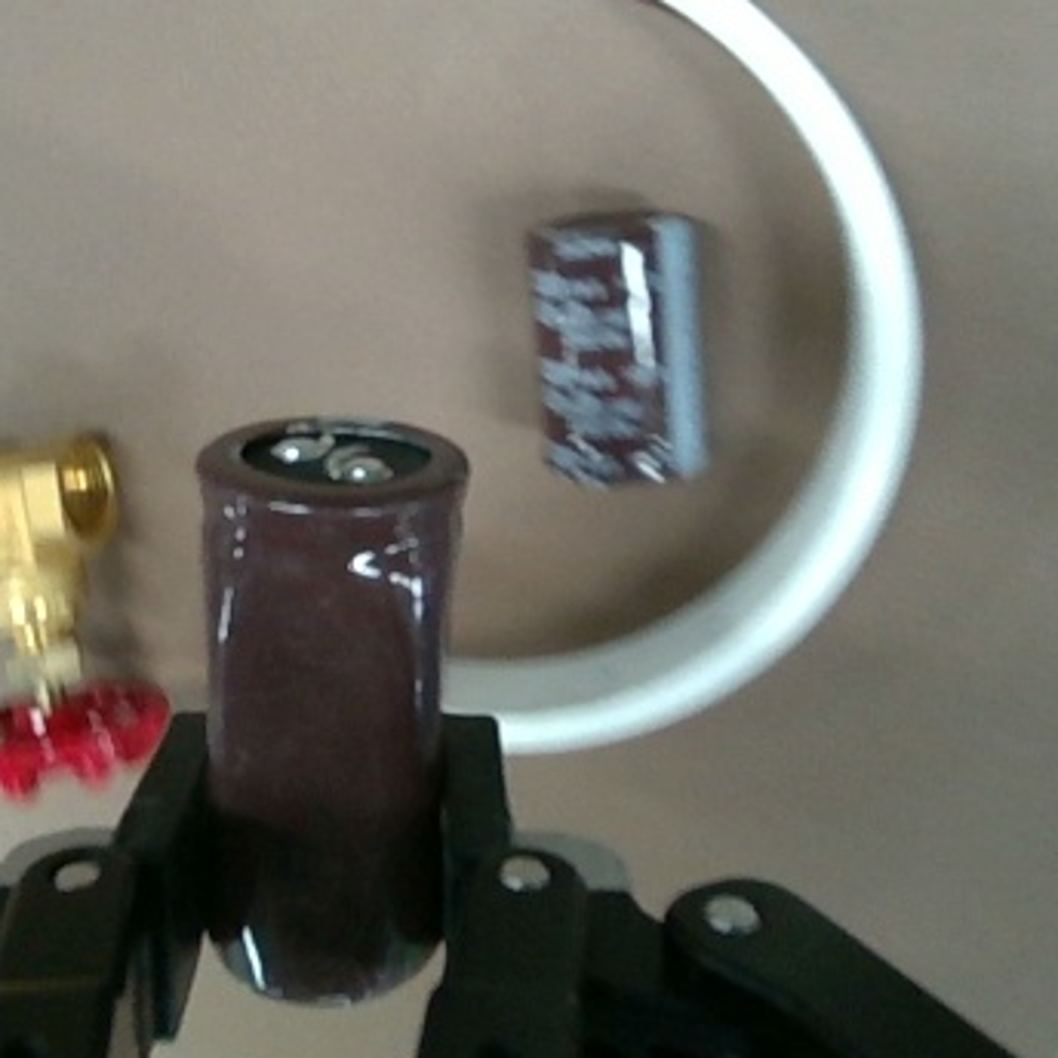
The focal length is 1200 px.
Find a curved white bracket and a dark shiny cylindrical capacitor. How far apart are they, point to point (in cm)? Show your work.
Curved white bracket: at (856, 392), depth ≈ 22.6 cm
Dark shiny cylindrical capacitor: at (327, 699), depth ≈ 12.8 cm
Gap across the image ≈ 10.0 cm
Depth gap = 22.6 - 12.8 = 9.8 cm
Total distance = √(gap across the image² + depth gap²) = √(10.0² + 9.8²) = 14.0 cm
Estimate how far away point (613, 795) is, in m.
0.266
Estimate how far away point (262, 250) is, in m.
0.247
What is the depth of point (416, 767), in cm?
13.4
